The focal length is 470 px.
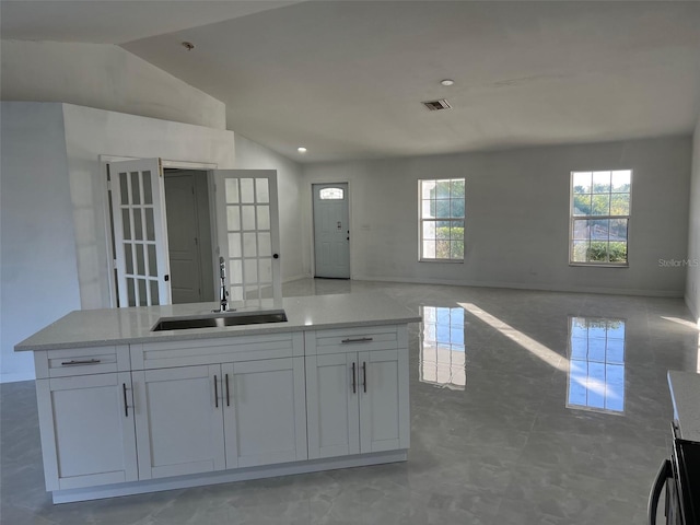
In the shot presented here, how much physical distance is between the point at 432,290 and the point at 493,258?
4.16 feet

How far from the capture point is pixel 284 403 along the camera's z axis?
252 centimetres

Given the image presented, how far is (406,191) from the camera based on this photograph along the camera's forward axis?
30.0ft

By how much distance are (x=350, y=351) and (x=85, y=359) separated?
1319 mm

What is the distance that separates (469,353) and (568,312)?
8.05 ft

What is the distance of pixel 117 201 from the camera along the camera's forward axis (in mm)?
4434

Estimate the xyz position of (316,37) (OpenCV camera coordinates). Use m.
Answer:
(-0.30, -2.03, 4.27)

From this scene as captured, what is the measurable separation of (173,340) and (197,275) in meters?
4.32

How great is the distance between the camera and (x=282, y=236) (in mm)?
9453

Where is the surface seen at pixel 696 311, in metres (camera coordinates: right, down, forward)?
(4.29, 0.60, 5.84)

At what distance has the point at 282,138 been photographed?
320 inches

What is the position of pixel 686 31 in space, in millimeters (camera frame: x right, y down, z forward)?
(2719, -1870, 3816)

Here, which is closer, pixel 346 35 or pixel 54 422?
pixel 54 422

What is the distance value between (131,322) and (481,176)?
23.2ft

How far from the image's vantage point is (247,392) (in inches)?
97.5

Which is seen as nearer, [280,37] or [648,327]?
[280,37]

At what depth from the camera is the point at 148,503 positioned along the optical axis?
93.4 inches

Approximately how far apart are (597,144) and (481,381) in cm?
535

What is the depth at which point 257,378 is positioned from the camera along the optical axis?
8.16ft

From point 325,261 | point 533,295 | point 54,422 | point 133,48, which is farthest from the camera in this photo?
point 325,261

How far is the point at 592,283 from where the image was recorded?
7730 millimetres

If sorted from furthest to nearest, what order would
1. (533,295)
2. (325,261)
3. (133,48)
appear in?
(325,261) → (533,295) → (133,48)

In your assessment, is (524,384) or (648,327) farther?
(648,327)
